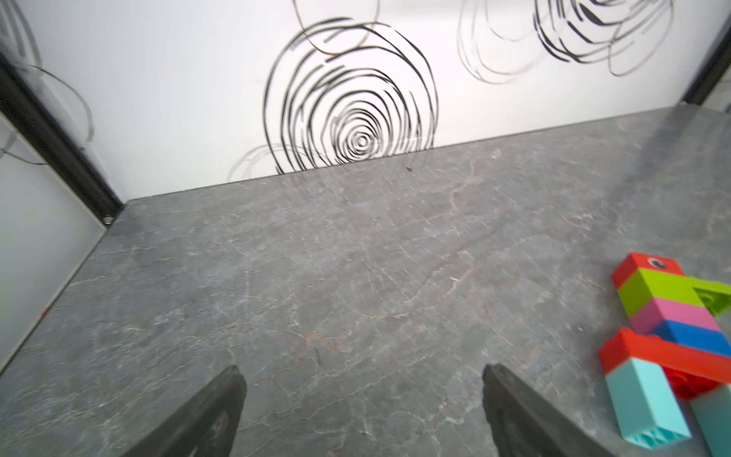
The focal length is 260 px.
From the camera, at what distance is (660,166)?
386mm

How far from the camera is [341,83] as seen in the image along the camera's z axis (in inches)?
16.58

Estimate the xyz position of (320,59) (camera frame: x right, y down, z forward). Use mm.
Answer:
(-67, -248, 397)

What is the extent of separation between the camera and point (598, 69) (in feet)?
1.649

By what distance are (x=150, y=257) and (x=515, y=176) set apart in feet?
1.667

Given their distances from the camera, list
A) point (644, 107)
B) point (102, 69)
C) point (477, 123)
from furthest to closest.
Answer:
point (644, 107) → point (477, 123) → point (102, 69)

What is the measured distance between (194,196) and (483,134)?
0.544 metres

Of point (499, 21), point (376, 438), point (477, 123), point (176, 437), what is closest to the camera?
point (176, 437)

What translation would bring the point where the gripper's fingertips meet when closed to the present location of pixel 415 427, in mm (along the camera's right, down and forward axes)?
(36, 77, 80)

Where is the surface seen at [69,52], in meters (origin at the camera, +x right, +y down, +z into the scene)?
(-0.378, -0.215, 0.328)

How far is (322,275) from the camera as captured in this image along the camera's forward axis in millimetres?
274

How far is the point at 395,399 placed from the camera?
18.9 centimetres

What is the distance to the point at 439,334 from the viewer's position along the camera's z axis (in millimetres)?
222

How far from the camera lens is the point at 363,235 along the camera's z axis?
1.034 feet

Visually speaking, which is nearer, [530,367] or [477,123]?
[530,367]

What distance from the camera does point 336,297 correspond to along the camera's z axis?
25.4 centimetres

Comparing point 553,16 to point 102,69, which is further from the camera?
point 553,16

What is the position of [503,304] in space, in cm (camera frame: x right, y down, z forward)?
(13.1, 6.5, 23.9)

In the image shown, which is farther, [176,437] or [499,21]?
[499,21]

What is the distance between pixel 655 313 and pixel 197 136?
57.8cm

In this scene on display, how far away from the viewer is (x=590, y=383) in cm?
19.1

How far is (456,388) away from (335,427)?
92 mm

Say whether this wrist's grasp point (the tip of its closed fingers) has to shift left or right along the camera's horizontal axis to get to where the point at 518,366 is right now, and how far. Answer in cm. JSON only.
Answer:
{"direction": "right", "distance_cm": 12.2}

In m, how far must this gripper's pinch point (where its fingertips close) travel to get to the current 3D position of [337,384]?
0.121

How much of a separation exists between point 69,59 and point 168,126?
0.117 meters

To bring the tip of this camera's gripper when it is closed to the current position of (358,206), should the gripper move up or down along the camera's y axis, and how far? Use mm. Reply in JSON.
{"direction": "up", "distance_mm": 82}

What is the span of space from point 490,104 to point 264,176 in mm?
449
